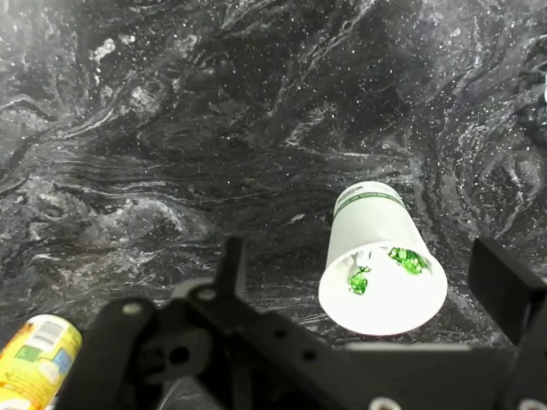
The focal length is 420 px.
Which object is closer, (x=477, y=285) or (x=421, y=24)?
(x=477, y=285)

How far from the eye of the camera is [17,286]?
50.0 centimetres

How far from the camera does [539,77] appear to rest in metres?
0.32

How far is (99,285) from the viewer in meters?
0.49

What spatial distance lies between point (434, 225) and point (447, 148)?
0.08 m

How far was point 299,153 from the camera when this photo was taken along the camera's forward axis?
1.217 ft

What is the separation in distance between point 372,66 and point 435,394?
0.934 ft

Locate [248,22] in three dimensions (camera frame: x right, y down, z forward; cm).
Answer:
(-1.9, -13.7, 31.4)

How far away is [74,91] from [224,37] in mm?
140

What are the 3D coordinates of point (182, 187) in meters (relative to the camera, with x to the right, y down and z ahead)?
(-0.087, -0.017, 0.401)

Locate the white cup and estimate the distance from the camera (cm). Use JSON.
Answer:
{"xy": [372, 221], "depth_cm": 31.2}

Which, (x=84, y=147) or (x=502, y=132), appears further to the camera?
(x=84, y=147)

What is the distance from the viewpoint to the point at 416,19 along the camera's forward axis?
0.992 ft

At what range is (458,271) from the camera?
16.91 inches

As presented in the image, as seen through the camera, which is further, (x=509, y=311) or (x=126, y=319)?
(x=509, y=311)

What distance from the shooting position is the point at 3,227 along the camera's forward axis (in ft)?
1.48

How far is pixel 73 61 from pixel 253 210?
7.89 inches

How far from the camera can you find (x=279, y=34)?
0.32 meters
